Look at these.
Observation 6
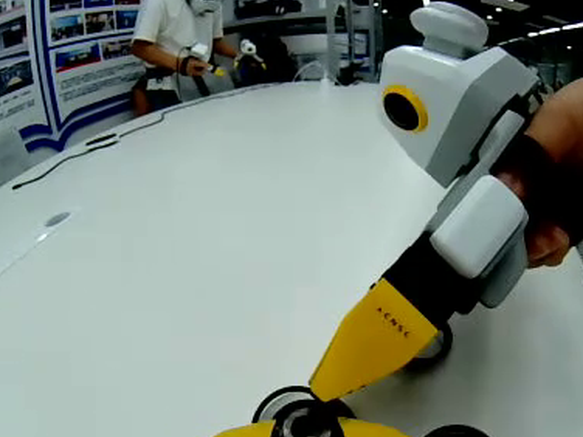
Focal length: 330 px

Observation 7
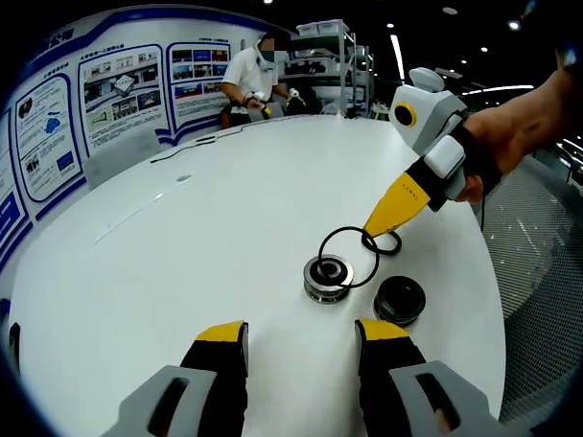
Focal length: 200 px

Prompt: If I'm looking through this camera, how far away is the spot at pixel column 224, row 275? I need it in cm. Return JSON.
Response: {"value_cm": 18.6}

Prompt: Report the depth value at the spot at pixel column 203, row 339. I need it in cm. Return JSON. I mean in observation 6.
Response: {"value_cm": 18.0}

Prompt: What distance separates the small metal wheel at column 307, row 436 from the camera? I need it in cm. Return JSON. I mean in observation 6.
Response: {"value_cm": 11.0}

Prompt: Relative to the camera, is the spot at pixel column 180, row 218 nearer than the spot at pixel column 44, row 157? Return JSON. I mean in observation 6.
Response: {"value": true}

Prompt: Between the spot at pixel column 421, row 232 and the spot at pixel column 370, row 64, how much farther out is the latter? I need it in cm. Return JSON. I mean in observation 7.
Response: {"value_cm": 239.6}

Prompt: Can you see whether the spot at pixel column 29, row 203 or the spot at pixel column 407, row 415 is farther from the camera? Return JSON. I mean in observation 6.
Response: {"value": "spot at pixel column 29, row 203"}

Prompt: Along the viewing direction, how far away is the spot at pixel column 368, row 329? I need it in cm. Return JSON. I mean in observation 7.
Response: {"value_cm": 8.7}

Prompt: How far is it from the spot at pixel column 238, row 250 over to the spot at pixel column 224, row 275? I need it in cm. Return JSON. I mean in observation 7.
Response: {"value_cm": 3.6}

